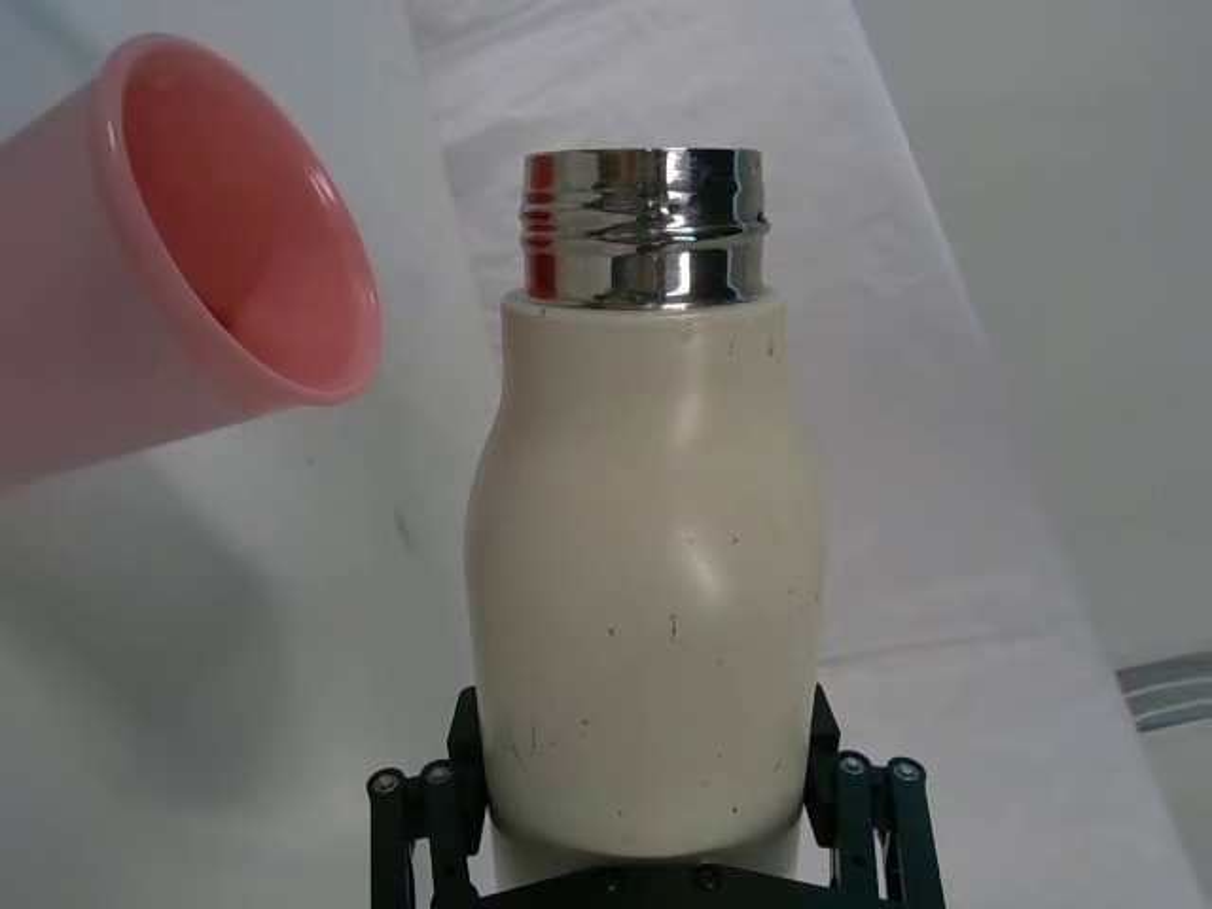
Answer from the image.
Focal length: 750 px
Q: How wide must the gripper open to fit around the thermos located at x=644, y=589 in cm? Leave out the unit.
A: 6.0
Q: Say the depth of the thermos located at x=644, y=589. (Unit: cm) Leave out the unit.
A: 11.3
